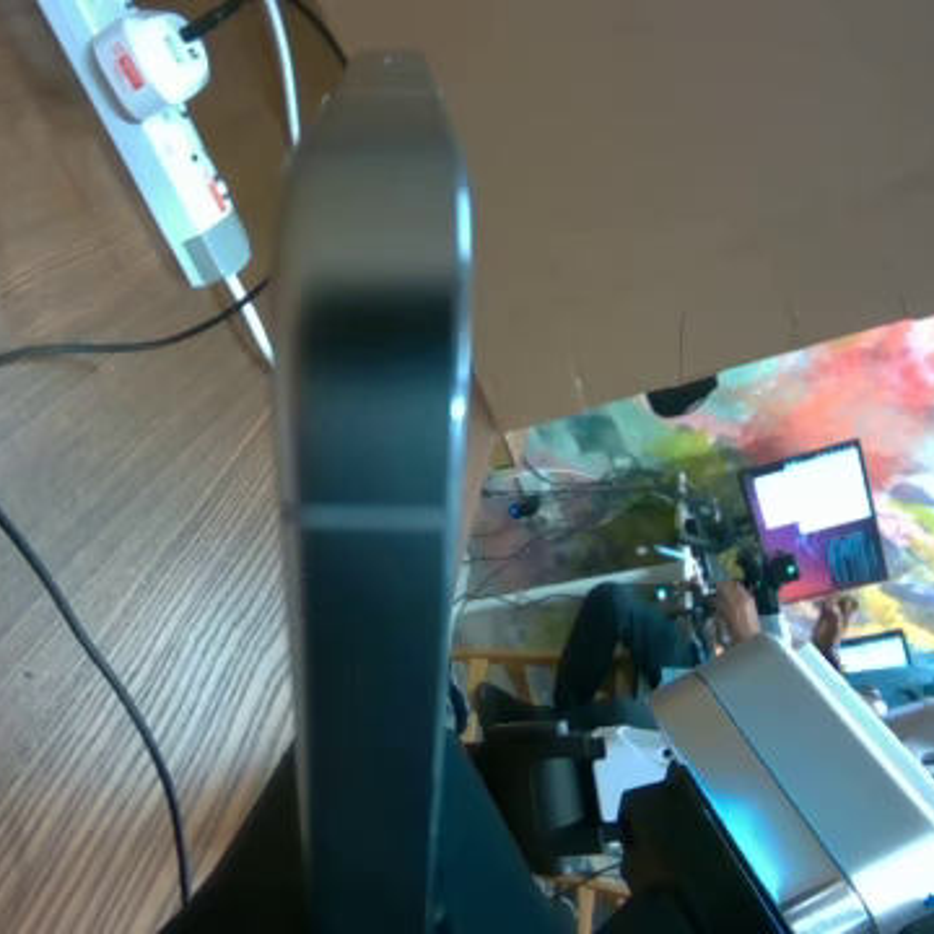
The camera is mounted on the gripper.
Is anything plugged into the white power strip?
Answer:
Yes, a white plug with a black cable is in it.
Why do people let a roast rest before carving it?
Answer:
Resting helps the meat hold on to its juices when it's cut.
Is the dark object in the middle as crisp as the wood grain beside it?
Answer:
No, it looks soft and blurry, especially towards its top end.
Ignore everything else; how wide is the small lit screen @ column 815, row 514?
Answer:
1.1 feet
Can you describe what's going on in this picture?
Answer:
A dark, smooth, slab-like object with rounded corners stands out in the middle, in front of a wood-grain surface with cables and a white power strip. On the right, a person sits near some equipment and lit screens, with a colourful painted-looking backdrop. A silver device with a bluish glow fills the lower right corner.
